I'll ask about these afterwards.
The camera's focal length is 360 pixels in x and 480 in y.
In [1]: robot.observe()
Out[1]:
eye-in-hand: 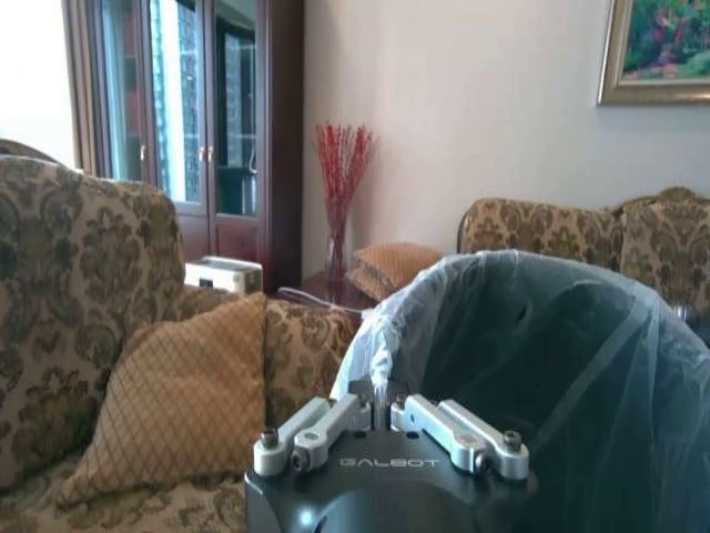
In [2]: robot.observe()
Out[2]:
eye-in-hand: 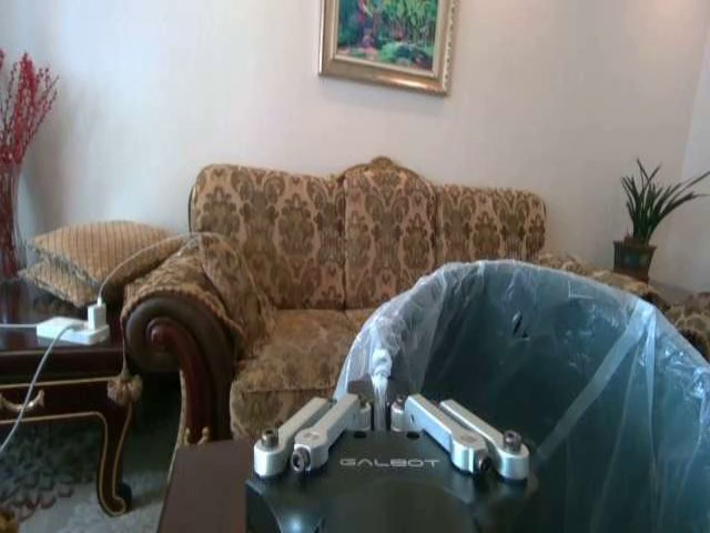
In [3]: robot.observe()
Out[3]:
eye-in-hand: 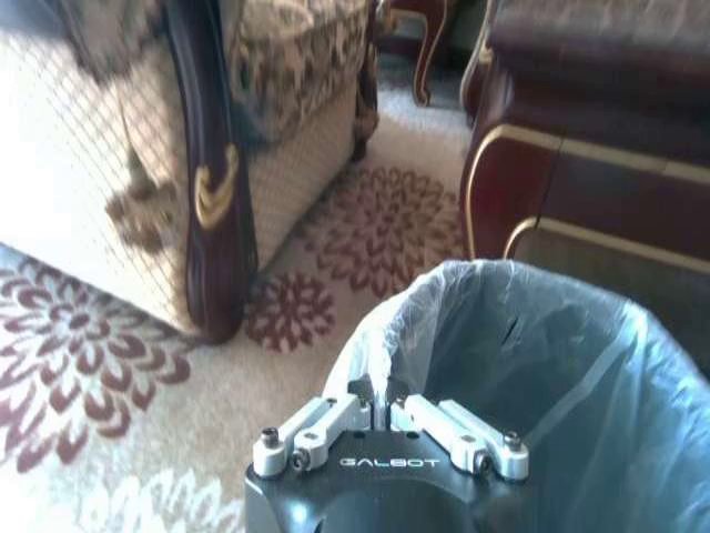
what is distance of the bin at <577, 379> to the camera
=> Around 273 mm.
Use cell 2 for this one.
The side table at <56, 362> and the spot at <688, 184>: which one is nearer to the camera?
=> The side table at <56, 362>.
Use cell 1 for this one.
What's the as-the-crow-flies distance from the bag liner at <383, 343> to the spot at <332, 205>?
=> Around 2122 mm.
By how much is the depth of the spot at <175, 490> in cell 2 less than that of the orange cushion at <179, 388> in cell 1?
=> 220 mm.
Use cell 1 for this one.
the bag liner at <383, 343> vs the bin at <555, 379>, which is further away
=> The bin.
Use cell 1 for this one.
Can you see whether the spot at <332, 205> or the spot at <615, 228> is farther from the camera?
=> The spot at <332, 205>.
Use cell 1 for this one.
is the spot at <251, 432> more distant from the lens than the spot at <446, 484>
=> Yes.
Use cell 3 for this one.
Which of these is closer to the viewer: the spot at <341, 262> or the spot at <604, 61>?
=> The spot at <604, 61>.
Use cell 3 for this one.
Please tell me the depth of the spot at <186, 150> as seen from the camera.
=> Around 582 mm.
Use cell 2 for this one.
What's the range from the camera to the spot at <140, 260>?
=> Around 1497 mm.
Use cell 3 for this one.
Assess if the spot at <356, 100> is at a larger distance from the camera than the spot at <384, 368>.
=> Yes.
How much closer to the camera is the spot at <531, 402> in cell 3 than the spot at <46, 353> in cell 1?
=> 592 mm.
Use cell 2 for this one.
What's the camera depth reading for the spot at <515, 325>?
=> Around 308 mm.
